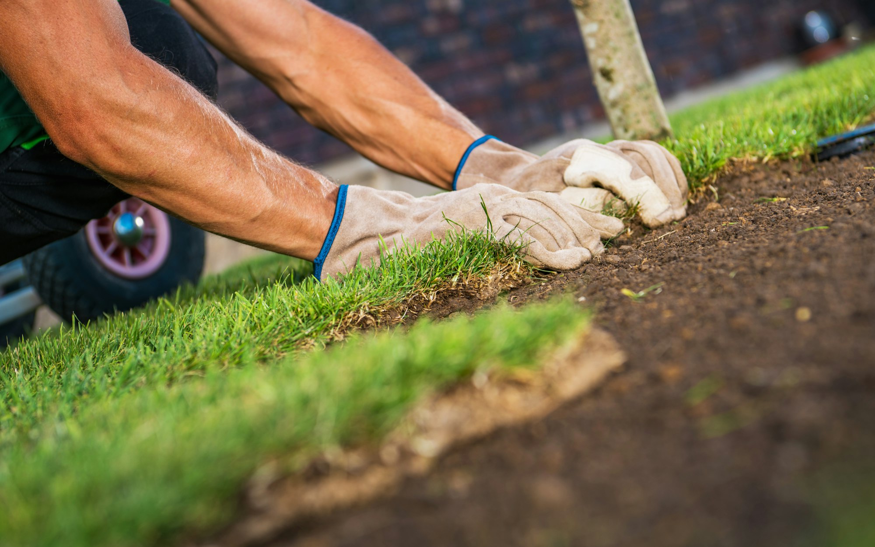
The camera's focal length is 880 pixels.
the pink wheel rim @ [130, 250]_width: 10.6 centimeters
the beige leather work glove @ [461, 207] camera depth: 74.8 centimeters
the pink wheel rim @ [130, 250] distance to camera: 115.4 centimeters
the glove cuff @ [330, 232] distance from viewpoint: 74.9 centimeters
